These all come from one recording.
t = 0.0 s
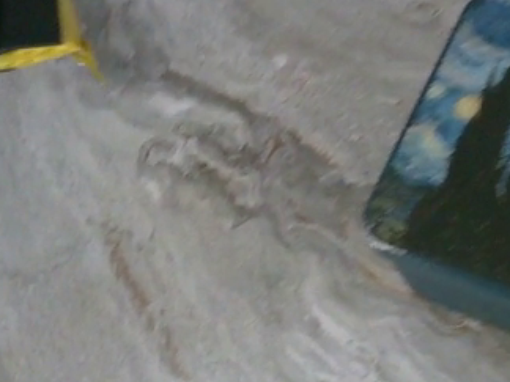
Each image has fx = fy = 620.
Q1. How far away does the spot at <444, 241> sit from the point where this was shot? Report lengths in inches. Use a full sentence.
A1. Looking through the camera, the spot at <444, 241> is about 8.9 inches away.

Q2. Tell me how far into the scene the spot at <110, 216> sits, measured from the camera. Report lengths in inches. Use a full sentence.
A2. Seen from the camera, the spot at <110, 216> lies at a depth of 15.9 inches.

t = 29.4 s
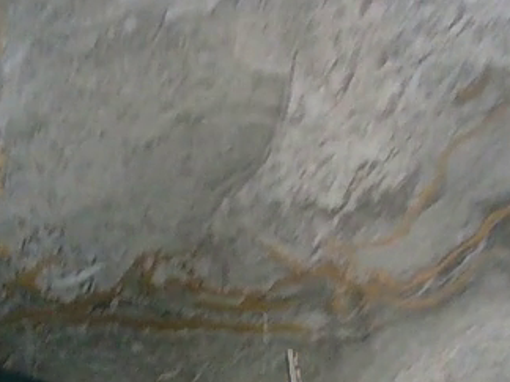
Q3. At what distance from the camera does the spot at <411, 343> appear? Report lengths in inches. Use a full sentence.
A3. From the lens, the spot at <411, 343> is about 5.0 inches away.

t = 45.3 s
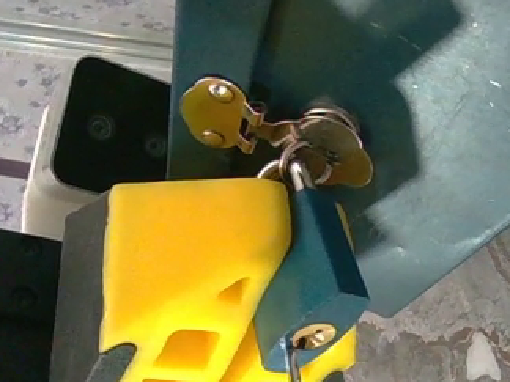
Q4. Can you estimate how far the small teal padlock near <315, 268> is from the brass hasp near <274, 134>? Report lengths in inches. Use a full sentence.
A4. The distance from the brass hasp near <274, 134> to the small teal padlock near <315, 268> is 1.2 inches.

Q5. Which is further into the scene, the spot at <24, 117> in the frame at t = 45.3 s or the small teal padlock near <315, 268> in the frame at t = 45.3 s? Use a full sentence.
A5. Of the spot at <24, 117> in the frame at t = 45.3 s and the small teal padlock near <315, 268> in the frame at t = 45.3 s, the one sitting further away is the spot at <24, 117> in the frame at t = 45.3 s.

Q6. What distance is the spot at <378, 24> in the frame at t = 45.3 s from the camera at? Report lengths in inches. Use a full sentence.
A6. The spot at <378, 24> in the frame at t = 45.3 s sits 3.6 inches from the camera.

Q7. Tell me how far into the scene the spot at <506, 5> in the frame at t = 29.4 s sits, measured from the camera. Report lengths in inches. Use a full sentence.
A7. The depth of the spot at <506, 5> in the frame at t = 29.4 s is 5.0 inches.

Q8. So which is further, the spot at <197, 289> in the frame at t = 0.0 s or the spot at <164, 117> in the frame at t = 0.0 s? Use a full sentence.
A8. Of the two, the spot at <197, 289> in the frame at t = 0.0 s and the spot at <164, 117> in the frame at t = 0.0 s, the farther is the spot at <164, 117> in the frame at t = 0.0 s.

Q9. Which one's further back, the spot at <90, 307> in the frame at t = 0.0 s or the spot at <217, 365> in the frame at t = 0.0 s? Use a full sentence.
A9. Seen from the camera, of the spot at <90, 307> in the frame at t = 0.0 s and the spot at <217, 365> in the frame at t = 0.0 s the further one is the spot at <90, 307> in the frame at t = 0.0 s.

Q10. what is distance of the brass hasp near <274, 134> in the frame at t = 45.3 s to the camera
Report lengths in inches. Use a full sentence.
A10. Relative to the camera, the brass hasp near <274, 134> in the frame at t = 45.3 s sits at a depth of 4.6 inches.

